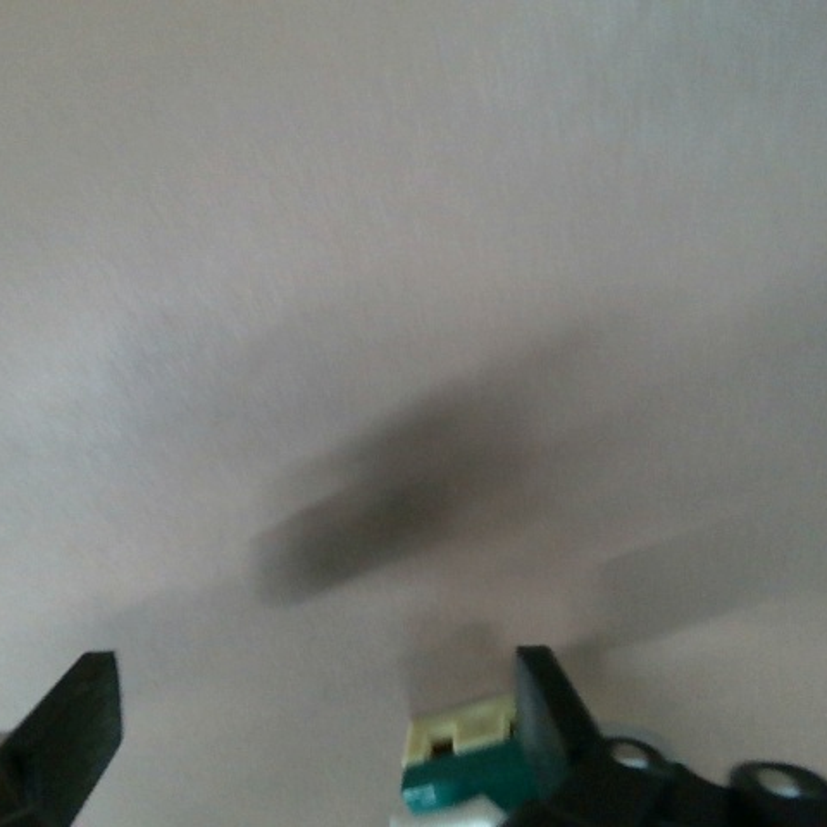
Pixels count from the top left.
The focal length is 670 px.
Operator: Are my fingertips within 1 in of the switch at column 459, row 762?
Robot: no
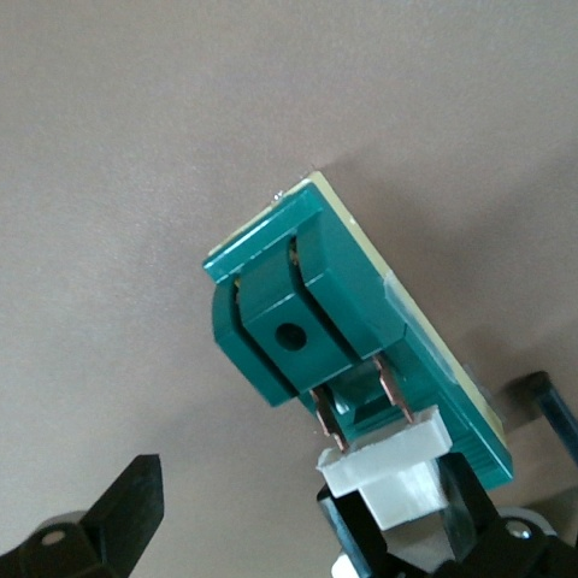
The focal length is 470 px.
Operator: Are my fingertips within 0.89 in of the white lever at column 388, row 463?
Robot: no
